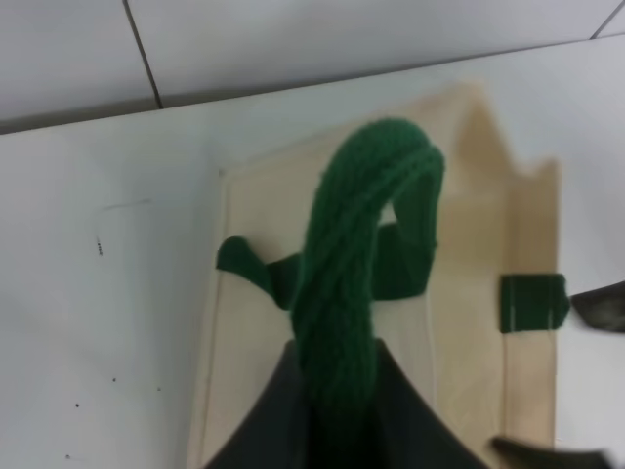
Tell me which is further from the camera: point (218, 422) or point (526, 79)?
point (526, 79)

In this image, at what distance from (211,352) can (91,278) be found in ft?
0.359

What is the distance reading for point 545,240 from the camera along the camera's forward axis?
19.67 inches

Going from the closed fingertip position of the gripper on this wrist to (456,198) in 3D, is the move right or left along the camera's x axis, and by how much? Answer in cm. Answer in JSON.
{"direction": "right", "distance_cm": 11.1}

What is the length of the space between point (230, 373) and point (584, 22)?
16.69 inches

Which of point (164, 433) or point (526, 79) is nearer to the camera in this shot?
point (164, 433)

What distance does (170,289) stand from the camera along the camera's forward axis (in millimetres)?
464

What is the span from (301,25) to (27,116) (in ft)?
0.781

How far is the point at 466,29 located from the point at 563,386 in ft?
0.987

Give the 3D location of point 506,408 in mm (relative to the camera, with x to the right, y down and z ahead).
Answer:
(143, 129, 452)

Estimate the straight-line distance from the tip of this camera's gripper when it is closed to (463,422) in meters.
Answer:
0.346

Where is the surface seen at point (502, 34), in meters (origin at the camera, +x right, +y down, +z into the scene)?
(0.159, -0.175, 0.516)

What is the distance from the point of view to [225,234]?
47.7cm

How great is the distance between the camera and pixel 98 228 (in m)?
0.471

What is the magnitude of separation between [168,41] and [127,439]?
0.291 metres

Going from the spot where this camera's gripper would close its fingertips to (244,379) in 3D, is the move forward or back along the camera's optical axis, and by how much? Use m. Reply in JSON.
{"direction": "forward", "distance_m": 0.319}

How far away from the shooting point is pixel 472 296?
1.535 ft

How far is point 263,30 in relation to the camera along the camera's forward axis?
1.452 feet

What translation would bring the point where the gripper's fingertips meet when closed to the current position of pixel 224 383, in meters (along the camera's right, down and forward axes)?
(-0.073, 0.078, 0.320)

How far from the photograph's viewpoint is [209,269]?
0.471 metres

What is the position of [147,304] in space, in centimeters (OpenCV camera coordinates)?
(-13.1, 5.1, 46.0)

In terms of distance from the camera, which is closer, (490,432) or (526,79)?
(490,432)

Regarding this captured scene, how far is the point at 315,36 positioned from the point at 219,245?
181 millimetres

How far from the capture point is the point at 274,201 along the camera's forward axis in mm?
488

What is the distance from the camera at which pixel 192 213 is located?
1.574 feet
